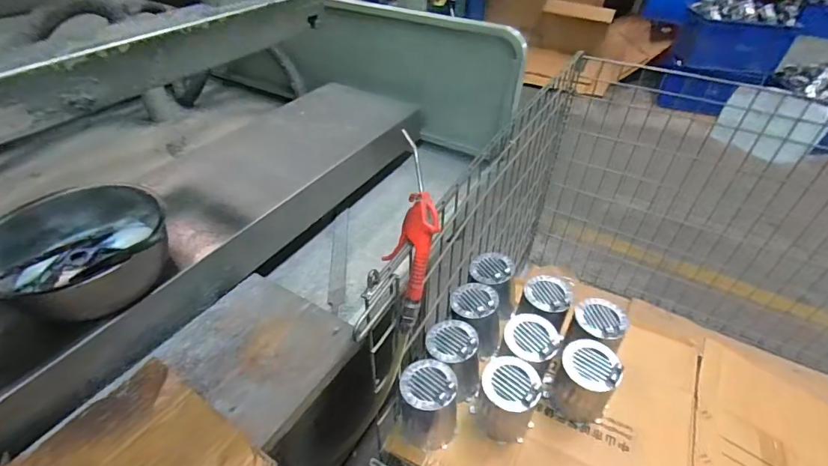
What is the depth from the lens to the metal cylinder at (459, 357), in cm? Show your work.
Edge pixels: (431, 327), (476, 393)
True size parallel to the image plane ~ 14.0 cm
Size in the image = sqrt((476 - 431)**2 + (393 - 327)**2) = 80 px
Focal length ~ 420 px
Distance from the camera = focal length * true size / size in the image = 420 * 14.0 / 80 = 73.5 cm
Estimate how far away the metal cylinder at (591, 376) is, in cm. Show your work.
Edge pixels: (599, 341), (574, 422)
True size parallel to the image plane ~ 14.1 cm
Size in the image = sqrt((599 - 574)**2 + (422 - 341)**2) = 85 px
Distance from the camera = focal length * true size / size in the image = 420 * 14.1 / 85 = 69.7 cm
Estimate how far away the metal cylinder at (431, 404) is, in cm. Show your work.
Edge pixels: (427, 358), (427, 450)
True size parallel to the image plane ~ 14.8 cm
Size in the image = 450 - 358 = 92 px
Distance from the camera = focal length * true size / size in the image = 420 * 14.8 / 92 = 67.6 cm
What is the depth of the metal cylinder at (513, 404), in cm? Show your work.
Edge pixels: (509, 356), (509, 442)
True size parallel to the image plane ~ 13.8 cm
Size in the image = 442 - 356 = 86 px
Distance from the camera = focal length * true size / size in the image = 420 * 13.8 / 86 = 67.4 cm
